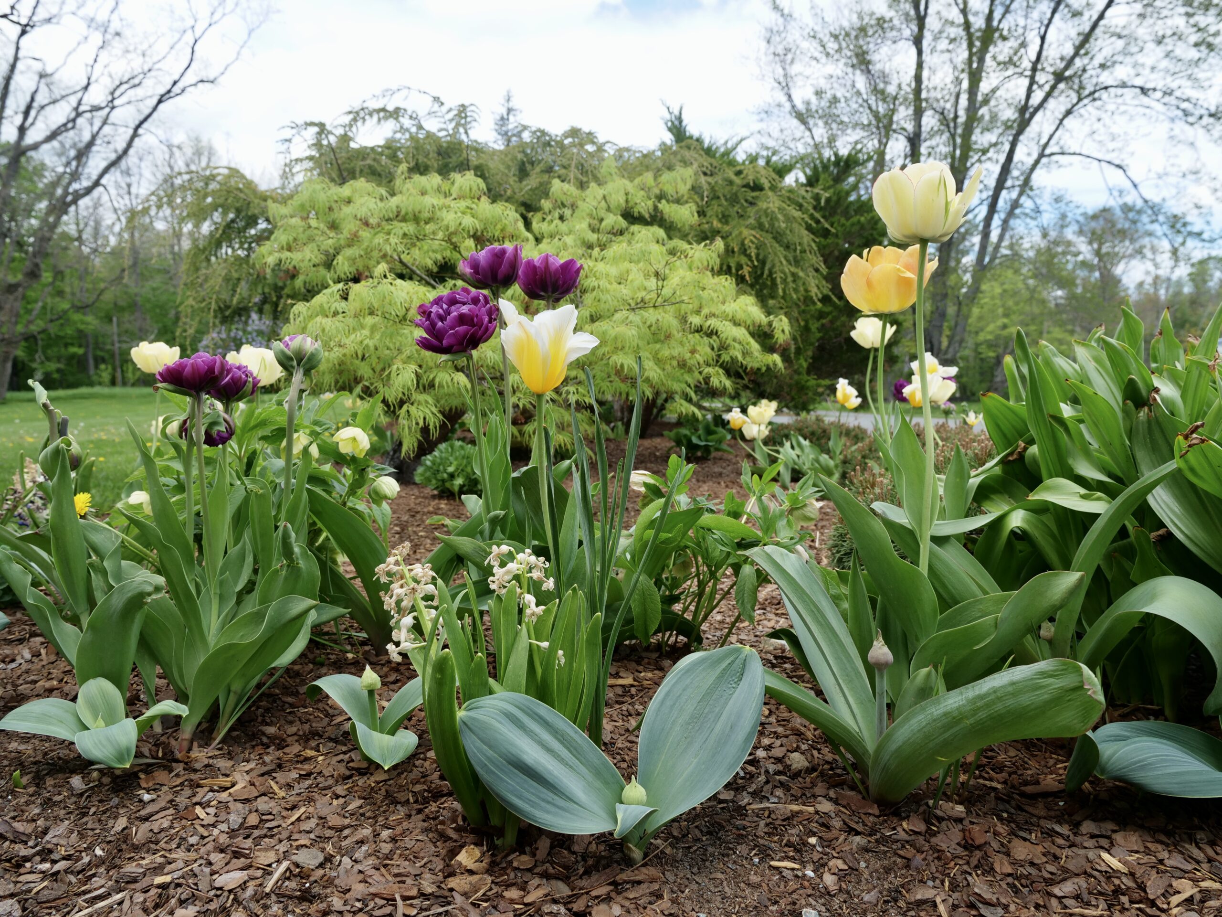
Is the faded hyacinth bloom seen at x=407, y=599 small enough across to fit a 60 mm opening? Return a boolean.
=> True
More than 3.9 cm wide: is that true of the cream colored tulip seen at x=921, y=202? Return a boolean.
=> True
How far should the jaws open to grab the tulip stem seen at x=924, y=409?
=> Close to 0.8 cm.
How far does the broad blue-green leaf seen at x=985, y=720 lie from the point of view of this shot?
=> Maybe 65.4 cm.
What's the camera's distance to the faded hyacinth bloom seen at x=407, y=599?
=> Its depth is about 68.5 cm.
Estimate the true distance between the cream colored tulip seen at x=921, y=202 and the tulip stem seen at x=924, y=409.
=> Somewhere around 15.6 cm.
